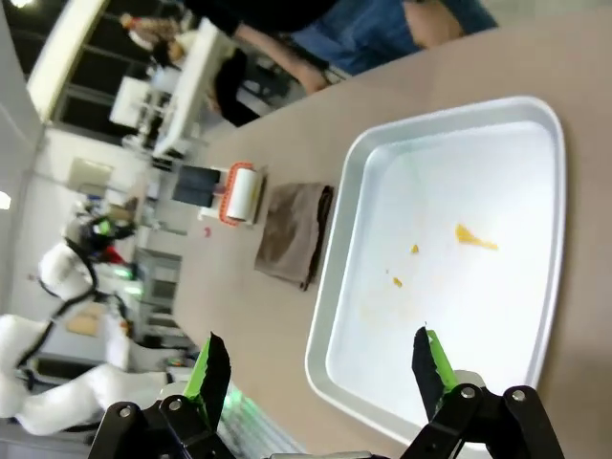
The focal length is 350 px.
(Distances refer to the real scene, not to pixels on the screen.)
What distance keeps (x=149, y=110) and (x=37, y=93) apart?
187.8 cm

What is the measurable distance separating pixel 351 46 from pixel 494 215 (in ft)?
1.499

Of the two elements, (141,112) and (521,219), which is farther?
(141,112)

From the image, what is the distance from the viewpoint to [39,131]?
4.208m

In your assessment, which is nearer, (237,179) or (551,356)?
(551,356)

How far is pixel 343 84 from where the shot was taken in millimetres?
570

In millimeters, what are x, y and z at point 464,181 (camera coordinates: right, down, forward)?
(172, -61, 351)

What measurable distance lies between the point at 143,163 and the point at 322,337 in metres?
5.523

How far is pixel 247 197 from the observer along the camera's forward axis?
70.0 cm

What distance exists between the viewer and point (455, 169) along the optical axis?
362 millimetres

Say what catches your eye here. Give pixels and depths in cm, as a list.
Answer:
- silver tray (335, 326): 46.2 cm

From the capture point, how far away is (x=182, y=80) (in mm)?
2019

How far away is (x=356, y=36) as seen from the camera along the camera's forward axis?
22.47 inches

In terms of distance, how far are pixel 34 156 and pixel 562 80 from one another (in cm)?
600.1

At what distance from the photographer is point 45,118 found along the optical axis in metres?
4.079

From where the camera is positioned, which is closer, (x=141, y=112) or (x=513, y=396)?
(x=513, y=396)

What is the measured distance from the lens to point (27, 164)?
4.071m

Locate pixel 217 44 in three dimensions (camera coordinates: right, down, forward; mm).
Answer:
(-511, -1107, 1757)
